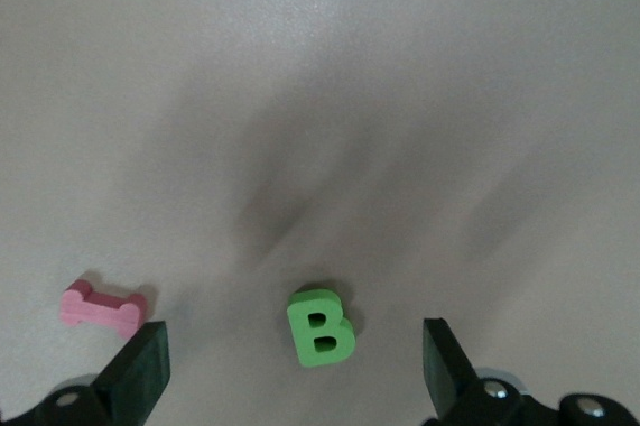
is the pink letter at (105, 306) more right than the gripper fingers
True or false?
False
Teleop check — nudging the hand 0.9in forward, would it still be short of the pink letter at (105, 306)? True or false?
False
